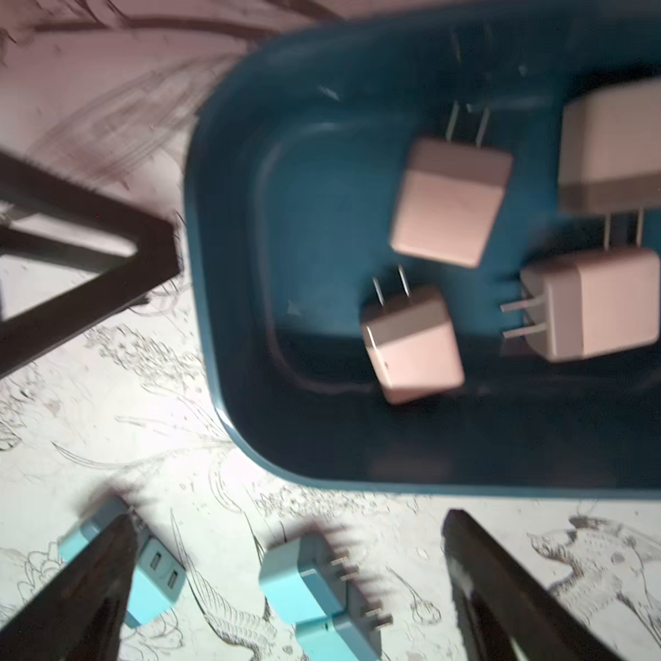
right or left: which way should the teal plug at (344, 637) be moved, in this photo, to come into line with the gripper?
left
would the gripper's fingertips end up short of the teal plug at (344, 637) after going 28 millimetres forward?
yes
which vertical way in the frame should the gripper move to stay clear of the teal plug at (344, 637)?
up
